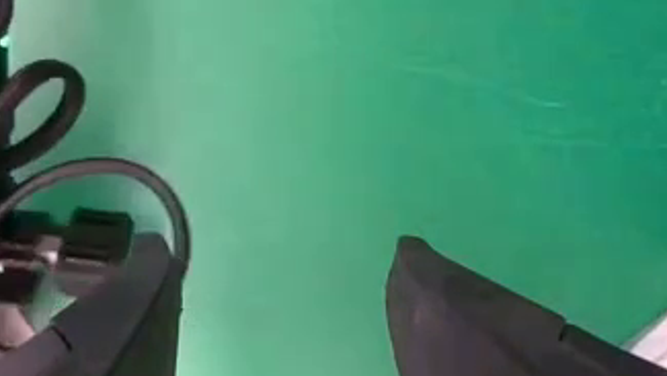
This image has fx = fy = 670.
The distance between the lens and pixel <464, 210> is 45.2cm.
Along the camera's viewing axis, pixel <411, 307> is 9.7cm out.
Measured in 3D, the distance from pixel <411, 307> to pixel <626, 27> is 45.2cm.
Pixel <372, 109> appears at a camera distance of 45.4cm.
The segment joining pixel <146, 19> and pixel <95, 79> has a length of 5.5cm.
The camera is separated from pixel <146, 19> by 44.5cm.
